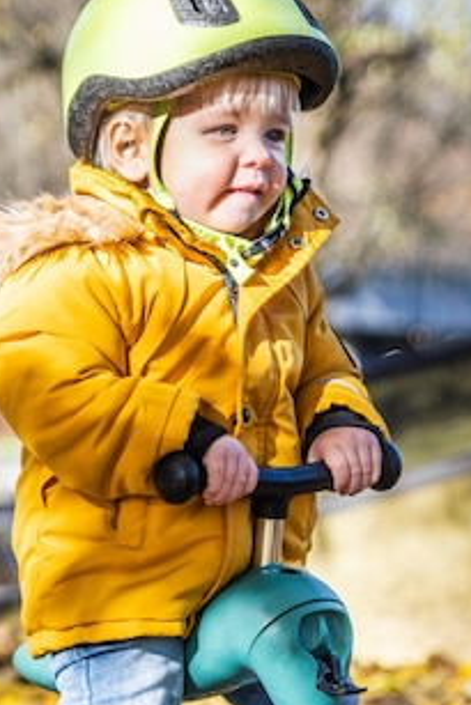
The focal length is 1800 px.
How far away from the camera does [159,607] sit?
2.96 meters

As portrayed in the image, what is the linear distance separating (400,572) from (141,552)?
4.36 metres

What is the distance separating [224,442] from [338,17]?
11.1 metres

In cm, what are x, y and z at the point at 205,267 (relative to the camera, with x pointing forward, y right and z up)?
(313, -5, 15)

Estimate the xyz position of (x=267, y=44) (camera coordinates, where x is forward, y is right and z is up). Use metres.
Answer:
(3.03, 0.05, 0.51)

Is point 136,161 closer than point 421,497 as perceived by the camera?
Yes

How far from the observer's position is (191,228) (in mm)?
3150

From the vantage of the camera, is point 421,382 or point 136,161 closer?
point 136,161

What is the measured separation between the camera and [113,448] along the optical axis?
2.87 m

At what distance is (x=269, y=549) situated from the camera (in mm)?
3056

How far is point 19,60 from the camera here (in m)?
18.7

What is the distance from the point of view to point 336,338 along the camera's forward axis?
11.2 ft

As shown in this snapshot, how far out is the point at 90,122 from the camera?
10.5ft

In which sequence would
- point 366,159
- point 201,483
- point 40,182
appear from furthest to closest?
point 366,159 → point 40,182 → point 201,483

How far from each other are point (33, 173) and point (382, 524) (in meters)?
17.8

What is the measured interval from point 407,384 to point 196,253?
16.3 feet

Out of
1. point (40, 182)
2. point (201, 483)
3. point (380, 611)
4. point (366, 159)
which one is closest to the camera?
point (201, 483)

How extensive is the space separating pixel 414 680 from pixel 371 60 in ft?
23.8

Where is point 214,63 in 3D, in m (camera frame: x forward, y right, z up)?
(3.00, -0.03, 0.47)

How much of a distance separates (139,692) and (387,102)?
17923 millimetres

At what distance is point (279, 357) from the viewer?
316 centimetres

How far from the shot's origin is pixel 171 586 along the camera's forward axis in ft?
9.76
